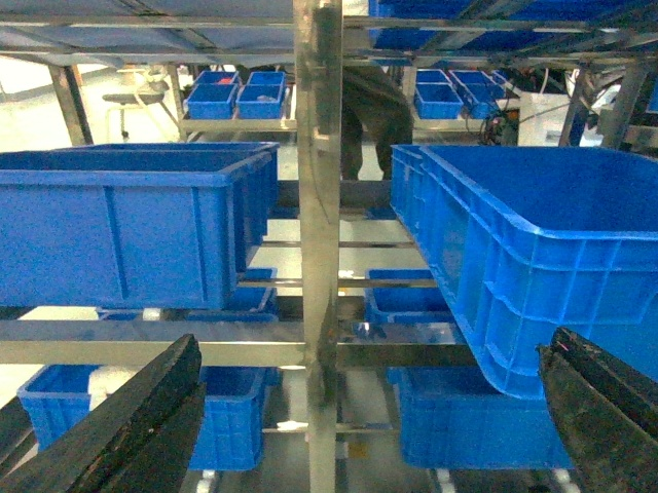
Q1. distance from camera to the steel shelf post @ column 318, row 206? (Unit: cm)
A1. Maybe 39.3 centimetres.

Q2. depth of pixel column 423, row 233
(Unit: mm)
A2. I'd say 684 millimetres.

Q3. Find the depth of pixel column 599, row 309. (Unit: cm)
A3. About 33.1 centimetres from the camera.

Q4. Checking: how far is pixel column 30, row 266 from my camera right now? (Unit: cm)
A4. Somewhere near 50.4 centimetres.

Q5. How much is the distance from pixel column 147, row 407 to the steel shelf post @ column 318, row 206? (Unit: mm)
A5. That's roughly 326 millimetres.

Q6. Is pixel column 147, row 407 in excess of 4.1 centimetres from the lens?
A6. Yes.

